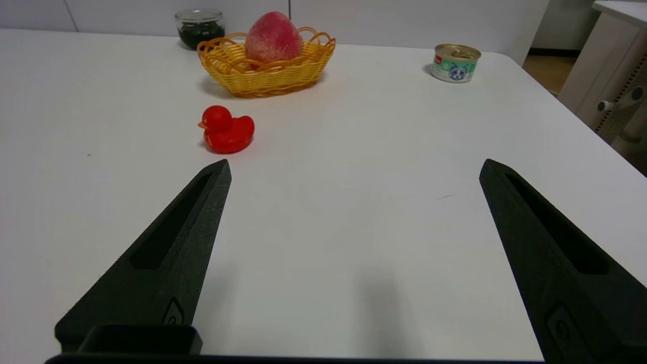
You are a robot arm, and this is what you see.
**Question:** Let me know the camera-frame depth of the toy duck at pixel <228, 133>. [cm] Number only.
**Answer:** 31.4

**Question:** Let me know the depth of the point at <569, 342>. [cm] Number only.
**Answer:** 7.1

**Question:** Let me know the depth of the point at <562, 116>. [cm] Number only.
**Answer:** 41.3

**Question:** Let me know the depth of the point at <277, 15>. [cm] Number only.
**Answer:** 41.8

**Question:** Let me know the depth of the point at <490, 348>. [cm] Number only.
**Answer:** 18.5

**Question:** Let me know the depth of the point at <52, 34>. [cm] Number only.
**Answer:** 59.2

